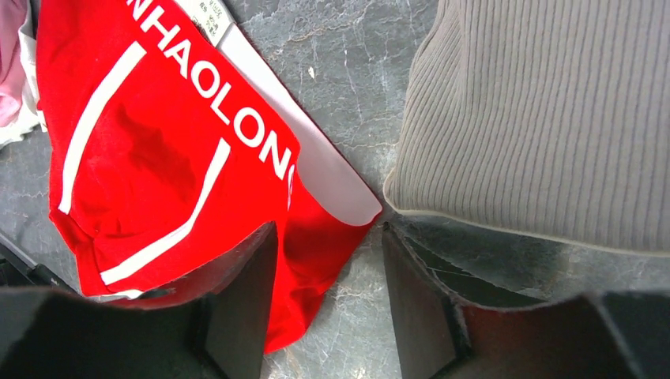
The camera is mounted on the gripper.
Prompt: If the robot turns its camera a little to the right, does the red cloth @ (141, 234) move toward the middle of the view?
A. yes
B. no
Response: B

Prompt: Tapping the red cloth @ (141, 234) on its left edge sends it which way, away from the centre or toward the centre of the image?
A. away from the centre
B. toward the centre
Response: B

